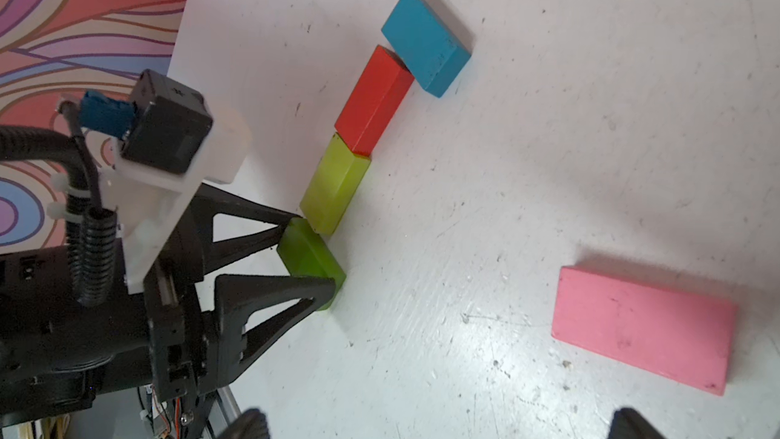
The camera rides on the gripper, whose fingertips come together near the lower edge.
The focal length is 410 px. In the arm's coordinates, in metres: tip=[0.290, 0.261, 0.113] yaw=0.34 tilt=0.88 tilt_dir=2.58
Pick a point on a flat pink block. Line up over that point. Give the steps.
Flat pink block: at (643, 336)
Going straight down, the gripper lands at: (590, 363)
Gap right in the picture: about 0.025 m
Gap up in the picture: about 0.013 m
Picture right, in the arm's axes = (cos(yaw), sin(yaw)) = (cos(0.34), sin(0.34)) = (0.943, 0.333)
Picture up, in the arm's axes = (-sin(yaw), cos(yaw)) = (-0.333, 0.943)
Move = gap right * picture right + gap up * picture up = 0.025 * (0.943, 0.333) + 0.013 * (-0.333, 0.943) = (0.019, 0.021) m
Goal = tip + move = (0.290, 0.261) + (0.019, 0.021) = (0.309, 0.282) m
Length of the move = sqrt(0.019^2 + 0.021^2) = 0.028 m
Lined up already (within 0.02 m)? 0.028 >= 0.02, so no
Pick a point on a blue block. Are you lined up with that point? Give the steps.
Blue block: at (425, 43)
Going straight down, the gripper lands at: (590, 363)
Gap right in the picture: about -0.079 m
Gap up in the picture: about 0.158 m
Picture right, in the arm's axes = (cos(yaw), sin(yaw)) = (cos(0.34), sin(0.34)) = (0.943, 0.333)
Picture up, in the arm's axes = (-sin(yaw), cos(yaw)) = (-0.333, 0.943)
Move = gap right * picture right + gap up * picture up = -0.079 * (0.943, 0.333) + 0.158 * (-0.333, 0.943) = (-0.127, 0.123) m
Goal = tip + move = (0.290, 0.261) + (-0.127, 0.123) = (0.163, 0.384) m
Length of the move = sqrt((-0.127)^2 + 0.123^2) = 0.177 m
Lined up (within 0.02 m)? 0.177 >= 0.02, so no
